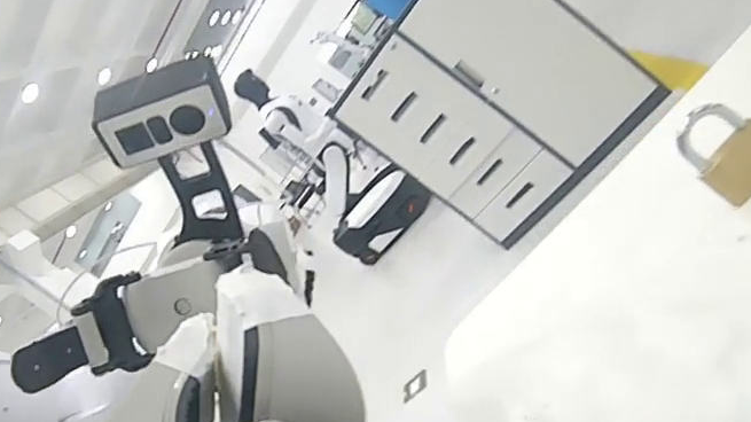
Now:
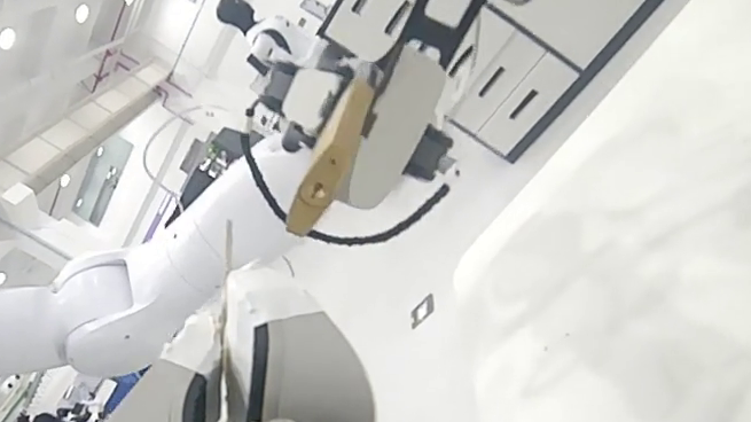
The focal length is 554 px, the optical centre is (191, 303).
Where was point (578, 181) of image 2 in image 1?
[562, 269]
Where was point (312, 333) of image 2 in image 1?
moved
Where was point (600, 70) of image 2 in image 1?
[592, 169]
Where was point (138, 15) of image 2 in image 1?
hidden
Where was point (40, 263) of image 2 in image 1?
[37, 309]
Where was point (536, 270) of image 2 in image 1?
[522, 346]
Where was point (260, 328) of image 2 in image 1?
moved
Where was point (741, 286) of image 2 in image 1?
[699, 368]
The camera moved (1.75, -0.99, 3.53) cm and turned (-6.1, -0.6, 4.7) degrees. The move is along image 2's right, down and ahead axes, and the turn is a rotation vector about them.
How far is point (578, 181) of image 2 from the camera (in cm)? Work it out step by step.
Match in image 1: (562, 269)
Lens distortion: small
Corrected for the turn = (562, 269) rotated by (6.1, 0.6, -4.7) degrees = (570, 177)
Shift in x = 570 - 578 = -8 px, too small to triangulate
Depth ≈ 42.6 cm
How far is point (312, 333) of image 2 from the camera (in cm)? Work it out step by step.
Match in image 1: it moved, so can't triangulate
Depth ≈ 10.1 cm
